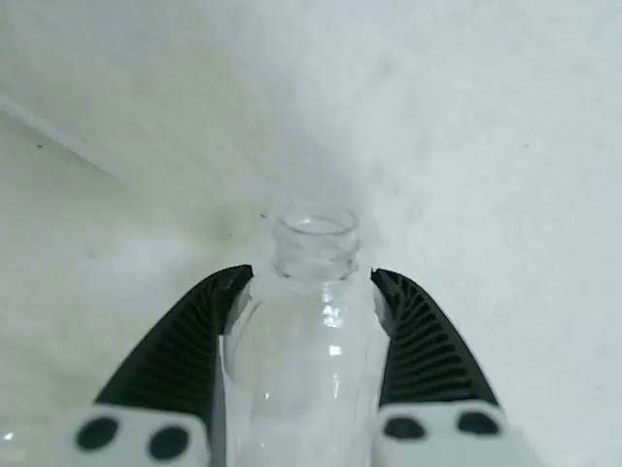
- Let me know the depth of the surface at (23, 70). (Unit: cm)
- I'd estimate 11.7 cm.
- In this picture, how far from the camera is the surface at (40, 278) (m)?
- Maybe 0.140 m.
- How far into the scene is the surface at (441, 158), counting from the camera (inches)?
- The camera is 5.1 in from the surface at (441, 158).
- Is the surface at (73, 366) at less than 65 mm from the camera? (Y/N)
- N
